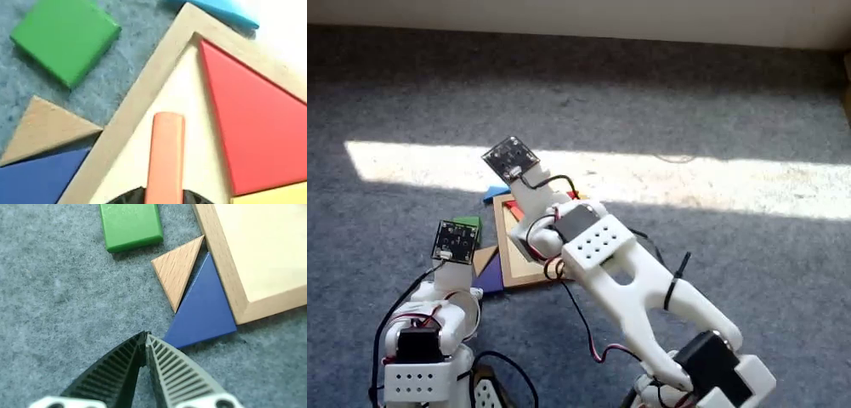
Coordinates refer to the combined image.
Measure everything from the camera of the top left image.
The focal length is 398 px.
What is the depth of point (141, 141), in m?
0.175
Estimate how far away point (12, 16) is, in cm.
18.3
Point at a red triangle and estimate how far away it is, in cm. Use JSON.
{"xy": [272, 130], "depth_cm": 17.1}
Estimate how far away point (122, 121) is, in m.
0.172
